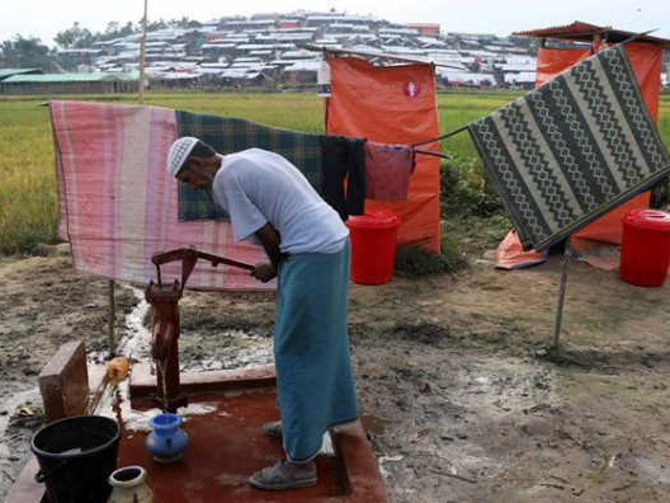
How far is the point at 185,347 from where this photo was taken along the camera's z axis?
475 centimetres

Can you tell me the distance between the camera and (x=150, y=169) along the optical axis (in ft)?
13.1

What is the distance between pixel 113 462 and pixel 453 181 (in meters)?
7.18

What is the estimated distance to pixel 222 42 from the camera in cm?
7619

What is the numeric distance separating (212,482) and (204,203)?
1825mm

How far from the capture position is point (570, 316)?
543 cm

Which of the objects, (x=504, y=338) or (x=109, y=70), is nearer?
(x=504, y=338)

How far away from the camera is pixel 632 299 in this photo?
5.87 metres

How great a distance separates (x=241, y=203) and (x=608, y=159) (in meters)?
2.75

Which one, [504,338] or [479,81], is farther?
[479,81]

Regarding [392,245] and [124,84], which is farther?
[124,84]

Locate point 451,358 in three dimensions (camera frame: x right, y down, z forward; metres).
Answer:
(0.82, 0.76, 4.60)

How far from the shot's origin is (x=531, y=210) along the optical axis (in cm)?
435

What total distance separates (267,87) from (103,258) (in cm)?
3744

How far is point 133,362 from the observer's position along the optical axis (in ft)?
14.5

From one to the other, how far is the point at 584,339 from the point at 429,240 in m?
1.95

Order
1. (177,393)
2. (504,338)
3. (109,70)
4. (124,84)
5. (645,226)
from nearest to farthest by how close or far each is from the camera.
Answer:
(177,393), (504,338), (645,226), (124,84), (109,70)

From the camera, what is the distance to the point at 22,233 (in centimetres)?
706

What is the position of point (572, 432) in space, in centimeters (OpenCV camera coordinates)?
(131, 100, 362)

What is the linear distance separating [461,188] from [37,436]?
23.5 feet

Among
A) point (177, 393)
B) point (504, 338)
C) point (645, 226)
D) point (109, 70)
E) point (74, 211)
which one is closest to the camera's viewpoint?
point (177, 393)

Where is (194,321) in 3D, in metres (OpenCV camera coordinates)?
(-1.13, 0.57, 5.16)

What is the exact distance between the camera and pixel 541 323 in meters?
5.27
